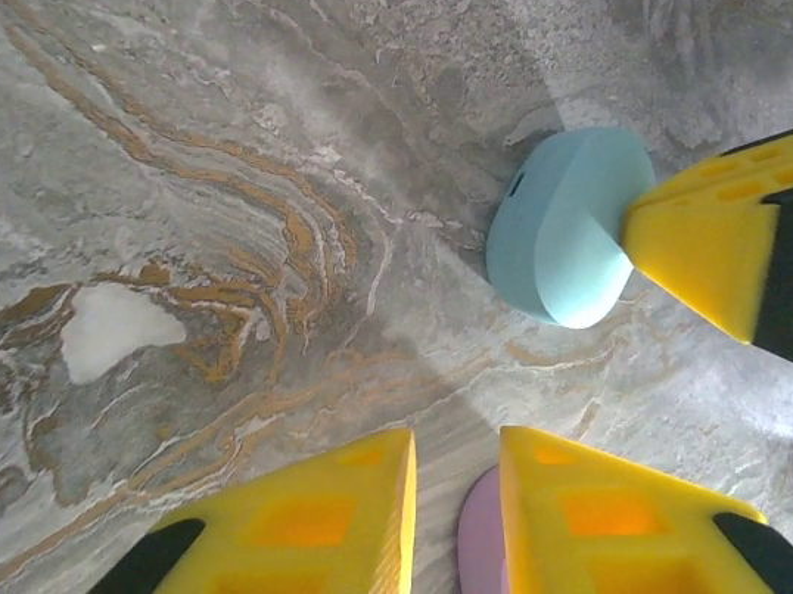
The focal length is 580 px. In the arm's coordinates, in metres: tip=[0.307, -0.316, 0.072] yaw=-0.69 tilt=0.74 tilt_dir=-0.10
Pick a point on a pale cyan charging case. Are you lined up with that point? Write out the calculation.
Pale cyan charging case: pixel (559, 266)
Spot straight below the gripper: (311, 376)
Error right in the image ~ 0.059 m
Error up in the image ~ 0.025 m
Image right, in the arm's axes = (cos(yaw), sin(yaw)) = (cos(-0.69), sin(-0.69)) = (0.771, -0.637)
Image up, in the arm's axes = (-sin(yaw), cos(yaw)) = (0.637, 0.771)
Move = error right * image right + error up * image up = 0.059 * (0.771, -0.637) + 0.025 * (0.637, 0.771) = (0.061, -0.018) m
New position = tip + move = (0.307, -0.316) + (0.061, -0.018) = (0.368, -0.334) m
Length of the move = sqrt(0.061**2 + (-0.018)**2) = 0.064 m
Lined up (within 0.02 m)? 0.064 >= 0.02, so no
